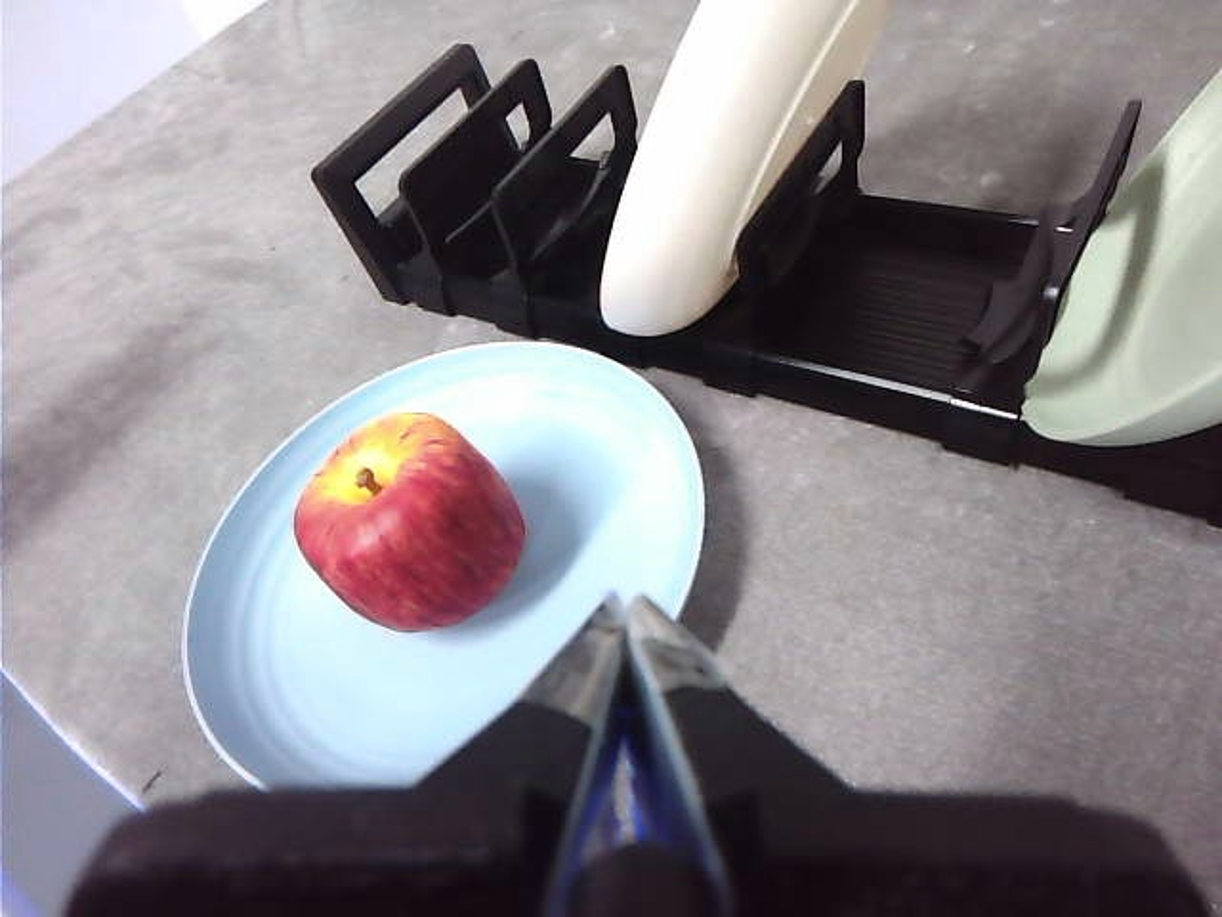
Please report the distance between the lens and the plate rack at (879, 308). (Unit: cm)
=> 36.2 cm.
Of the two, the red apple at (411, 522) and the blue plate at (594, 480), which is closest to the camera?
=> The red apple.
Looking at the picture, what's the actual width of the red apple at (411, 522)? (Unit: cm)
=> 7.2 cm.
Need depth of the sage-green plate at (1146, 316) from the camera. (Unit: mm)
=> 303 mm.
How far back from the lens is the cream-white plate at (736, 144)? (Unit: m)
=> 0.243 m.
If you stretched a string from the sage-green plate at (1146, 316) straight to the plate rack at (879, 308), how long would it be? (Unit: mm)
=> 97 mm.
